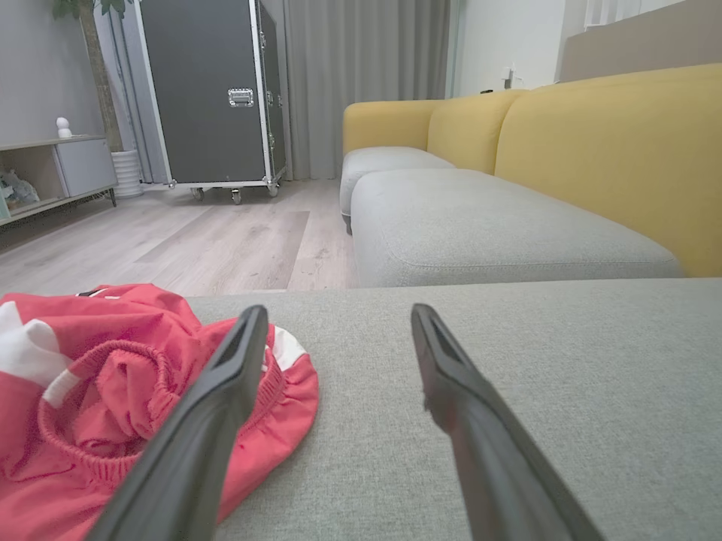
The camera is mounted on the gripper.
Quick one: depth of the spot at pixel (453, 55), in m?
3.23 m
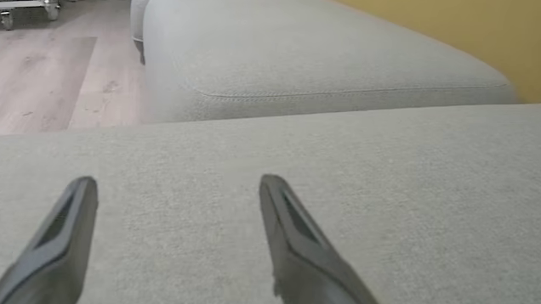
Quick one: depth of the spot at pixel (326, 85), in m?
0.65 m
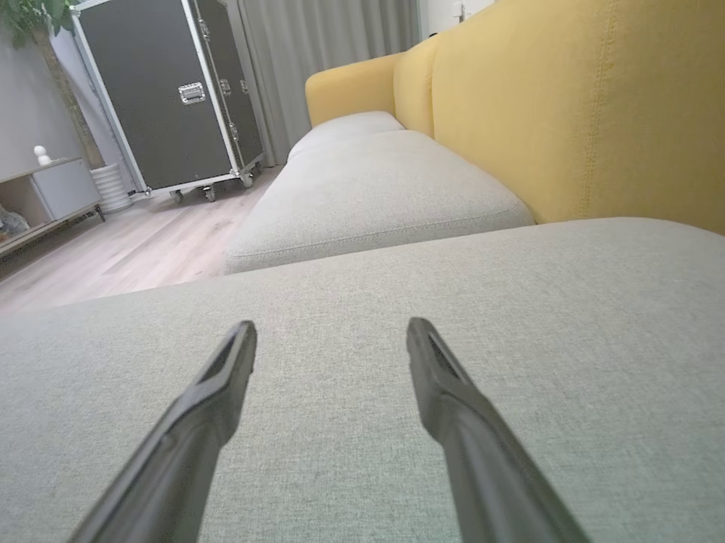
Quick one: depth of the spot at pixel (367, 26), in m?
3.27 m
